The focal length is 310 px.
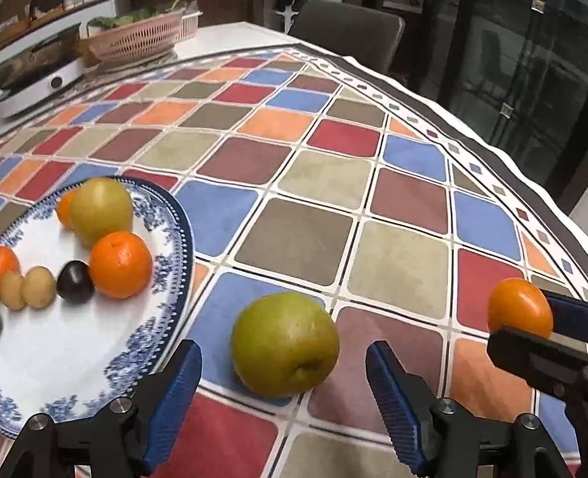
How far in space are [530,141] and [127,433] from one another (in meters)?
1.411

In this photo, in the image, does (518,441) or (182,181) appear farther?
(182,181)

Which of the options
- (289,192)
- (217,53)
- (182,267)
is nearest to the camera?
(182,267)

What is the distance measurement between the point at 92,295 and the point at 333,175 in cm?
20.8

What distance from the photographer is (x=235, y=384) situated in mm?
141

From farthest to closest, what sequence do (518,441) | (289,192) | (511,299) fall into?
(289,192) > (511,299) > (518,441)

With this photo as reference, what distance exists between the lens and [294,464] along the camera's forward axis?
0.378 feet

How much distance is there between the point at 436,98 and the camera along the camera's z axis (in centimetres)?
129.6

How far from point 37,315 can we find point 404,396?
0.223 meters

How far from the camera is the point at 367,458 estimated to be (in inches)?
4.62

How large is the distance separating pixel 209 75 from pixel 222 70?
0.093 feet

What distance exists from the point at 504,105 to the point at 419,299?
4.118ft

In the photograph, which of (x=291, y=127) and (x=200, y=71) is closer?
(x=291, y=127)

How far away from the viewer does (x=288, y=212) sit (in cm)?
22.5

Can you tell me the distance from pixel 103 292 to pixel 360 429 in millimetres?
160

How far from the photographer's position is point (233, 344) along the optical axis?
4.82 inches

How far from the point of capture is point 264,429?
0.126 meters

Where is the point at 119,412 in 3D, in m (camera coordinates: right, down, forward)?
(-0.048, 0.047, 0.064)

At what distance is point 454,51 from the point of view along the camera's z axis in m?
1.034

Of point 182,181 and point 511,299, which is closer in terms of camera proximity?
point 511,299

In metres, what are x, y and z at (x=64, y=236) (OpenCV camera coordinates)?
(-0.186, -0.007, 0.199)

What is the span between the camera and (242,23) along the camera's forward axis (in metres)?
0.879

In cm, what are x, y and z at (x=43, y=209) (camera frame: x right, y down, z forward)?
(-22.7, -3.4, 21.1)
